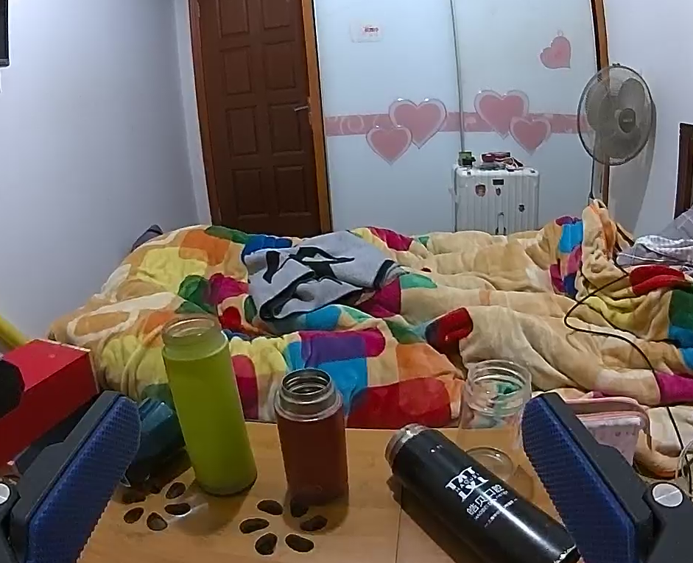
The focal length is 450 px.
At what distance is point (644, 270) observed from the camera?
760 mm

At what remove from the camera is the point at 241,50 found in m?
2.697

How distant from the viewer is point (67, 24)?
5.074 feet

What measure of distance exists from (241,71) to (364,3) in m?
1.092

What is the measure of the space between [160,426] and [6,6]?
1677 millimetres

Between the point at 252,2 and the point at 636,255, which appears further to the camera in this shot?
the point at 252,2

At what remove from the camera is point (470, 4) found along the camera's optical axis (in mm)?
1928

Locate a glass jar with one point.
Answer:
(492, 397)

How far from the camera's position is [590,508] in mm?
79

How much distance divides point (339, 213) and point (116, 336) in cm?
178.5

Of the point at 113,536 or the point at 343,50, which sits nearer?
the point at 113,536

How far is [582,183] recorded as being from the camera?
2171 millimetres

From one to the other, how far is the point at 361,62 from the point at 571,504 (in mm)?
2350

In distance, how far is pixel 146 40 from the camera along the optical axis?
227.6cm

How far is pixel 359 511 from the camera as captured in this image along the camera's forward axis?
394 millimetres

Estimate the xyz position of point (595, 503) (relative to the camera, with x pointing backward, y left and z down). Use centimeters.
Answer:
(-7.8, -5.3, 4.7)

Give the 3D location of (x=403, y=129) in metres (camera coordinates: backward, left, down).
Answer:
(-2.228, -0.298, -0.777)

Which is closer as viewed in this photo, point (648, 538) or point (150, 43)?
point (648, 538)
